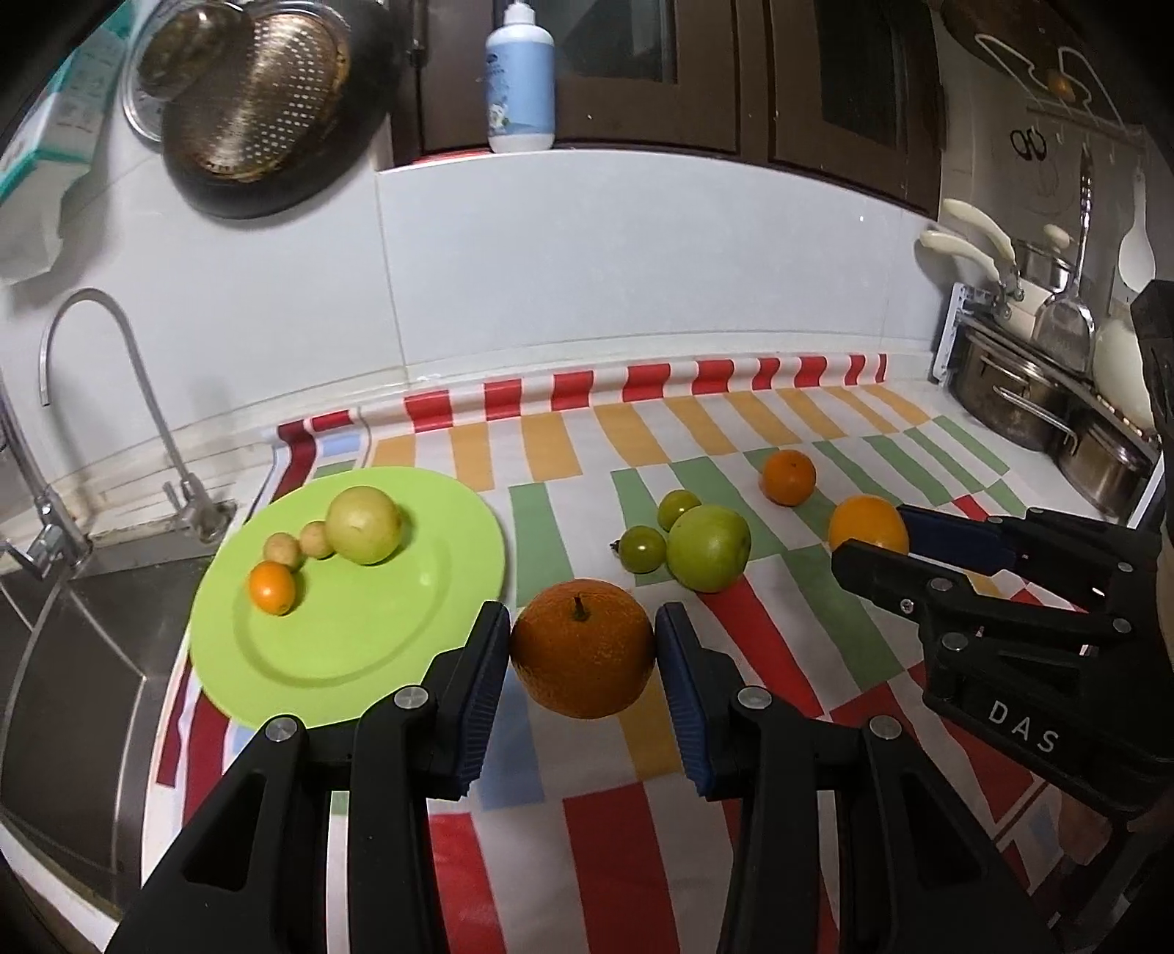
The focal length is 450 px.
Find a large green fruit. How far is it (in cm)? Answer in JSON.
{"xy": [706, 538], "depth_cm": 23.1}
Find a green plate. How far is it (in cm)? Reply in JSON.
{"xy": [360, 634], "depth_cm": 22.5}
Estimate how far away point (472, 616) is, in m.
0.221
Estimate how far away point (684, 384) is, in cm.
44.6
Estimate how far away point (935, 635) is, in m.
0.084
